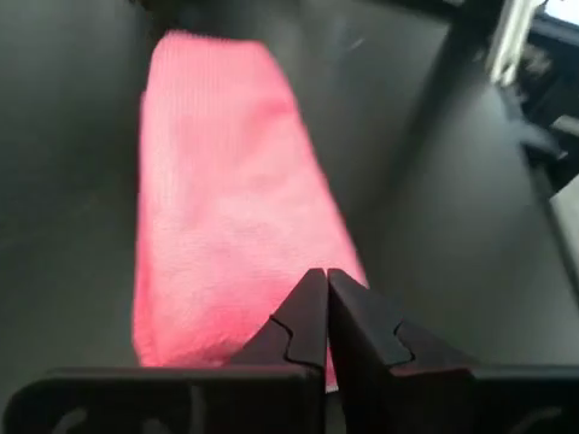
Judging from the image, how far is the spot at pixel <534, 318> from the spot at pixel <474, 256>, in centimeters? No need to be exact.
4 centimeters
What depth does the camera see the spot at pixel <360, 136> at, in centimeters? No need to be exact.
23 centimeters
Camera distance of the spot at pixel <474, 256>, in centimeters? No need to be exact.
19 centimeters
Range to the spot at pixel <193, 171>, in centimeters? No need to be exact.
13 centimeters
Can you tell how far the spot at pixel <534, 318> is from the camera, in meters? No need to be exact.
0.17 meters
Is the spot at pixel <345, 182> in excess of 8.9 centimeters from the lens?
yes
